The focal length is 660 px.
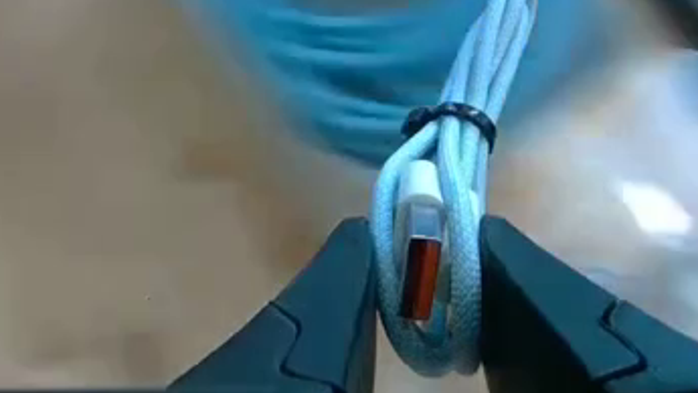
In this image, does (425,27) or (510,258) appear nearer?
(510,258)

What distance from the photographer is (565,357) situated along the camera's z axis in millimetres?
71

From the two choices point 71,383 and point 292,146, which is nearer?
point 71,383

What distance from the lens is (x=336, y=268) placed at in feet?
0.288

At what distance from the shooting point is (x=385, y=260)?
0.096m

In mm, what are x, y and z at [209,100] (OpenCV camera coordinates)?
(-60, -41, 283)

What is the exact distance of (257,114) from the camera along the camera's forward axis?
28.4 centimetres

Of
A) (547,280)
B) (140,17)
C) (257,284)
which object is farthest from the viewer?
(140,17)

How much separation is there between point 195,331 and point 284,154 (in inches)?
3.13

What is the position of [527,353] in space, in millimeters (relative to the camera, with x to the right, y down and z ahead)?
(22, 19, 83)

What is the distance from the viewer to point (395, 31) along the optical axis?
0.840 ft

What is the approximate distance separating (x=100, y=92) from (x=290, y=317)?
0.230 meters

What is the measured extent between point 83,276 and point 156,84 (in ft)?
0.281

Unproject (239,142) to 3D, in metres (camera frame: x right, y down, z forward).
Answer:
(-0.046, -0.023, 0.278)

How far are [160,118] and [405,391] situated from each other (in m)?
0.146

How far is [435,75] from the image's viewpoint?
0.832 feet

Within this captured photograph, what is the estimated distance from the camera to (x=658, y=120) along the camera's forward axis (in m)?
0.327

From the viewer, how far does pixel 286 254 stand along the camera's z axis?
10.37 inches

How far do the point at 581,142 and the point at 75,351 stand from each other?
0.233 metres

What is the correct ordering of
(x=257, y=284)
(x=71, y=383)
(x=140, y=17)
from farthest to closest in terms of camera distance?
(x=140, y=17)
(x=257, y=284)
(x=71, y=383)

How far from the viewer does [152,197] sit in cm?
26.2

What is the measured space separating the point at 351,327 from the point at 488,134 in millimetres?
54
